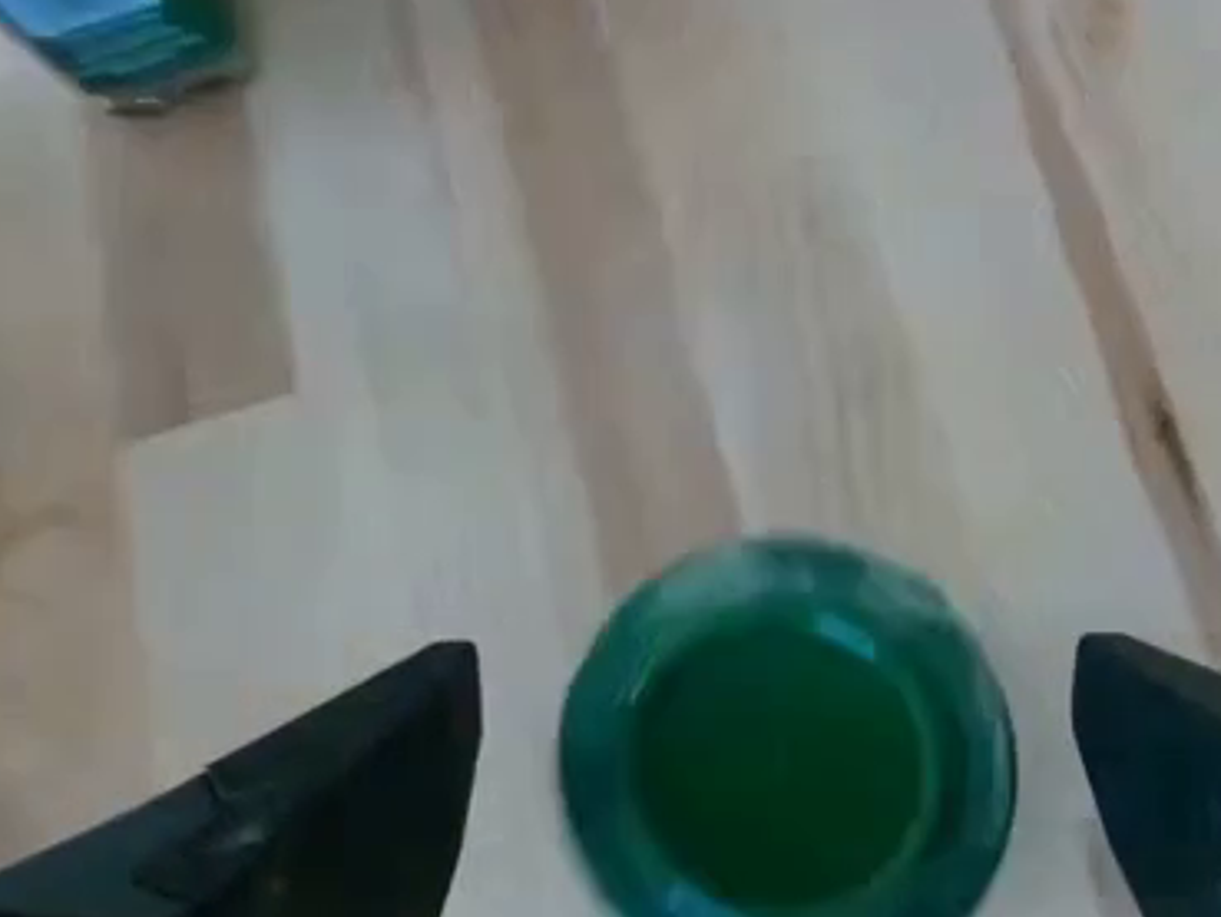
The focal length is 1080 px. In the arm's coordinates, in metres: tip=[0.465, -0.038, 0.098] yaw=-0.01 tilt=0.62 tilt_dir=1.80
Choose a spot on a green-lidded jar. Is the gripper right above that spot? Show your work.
Green-lidded jar: pixel (782, 723)
Where the gripper would land: (767, 682)
Error right in the image: about 0.001 m
Error up in the image: about -0.004 m
Image right, in the arm's axes = (cos(yaw), sin(yaw)) = (cos(-0.01), sin(-0.01)) = (1.000, -0.010)
Image up, in the arm's axes = (-sin(yaw), cos(yaw)) = (0.010, 1.000)
Move = error right * image right + error up * image up = 0.001 * (1.000, -0.010) + (-0.004) * (0.010, 1.000) = (0.001, -0.004) m
Target = tip + move = (0.465, -0.038) + (0.001, -0.004) = (0.466, -0.042) m
Distance to move = sqrt(0.001^2 + (-0.004)^2) = 0.004 m
Lined up (within 0.02 m)? 0.004 < 0.02, so yes
